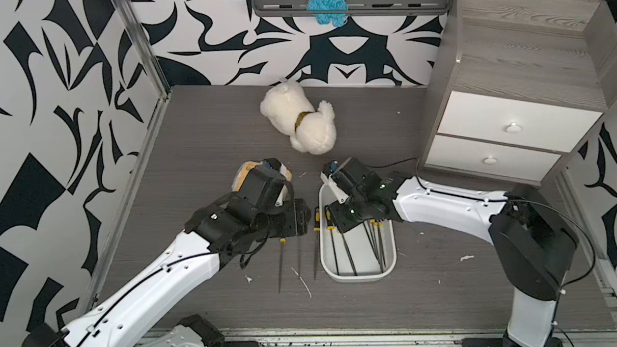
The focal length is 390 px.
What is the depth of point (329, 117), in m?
1.029
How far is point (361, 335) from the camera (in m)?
0.799
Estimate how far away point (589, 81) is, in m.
0.810
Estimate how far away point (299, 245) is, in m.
0.913
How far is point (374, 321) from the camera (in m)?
0.806
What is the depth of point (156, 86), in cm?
121.4
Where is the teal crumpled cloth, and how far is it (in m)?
(330, 1), 0.920 m
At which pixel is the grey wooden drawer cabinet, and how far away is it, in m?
(517, 77), 0.811 m
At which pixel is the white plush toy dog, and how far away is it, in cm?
(312, 130), 101.7 cm
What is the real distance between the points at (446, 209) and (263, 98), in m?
0.639
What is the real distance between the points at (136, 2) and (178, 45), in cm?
15.8
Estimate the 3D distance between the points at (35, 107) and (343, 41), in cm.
75.5
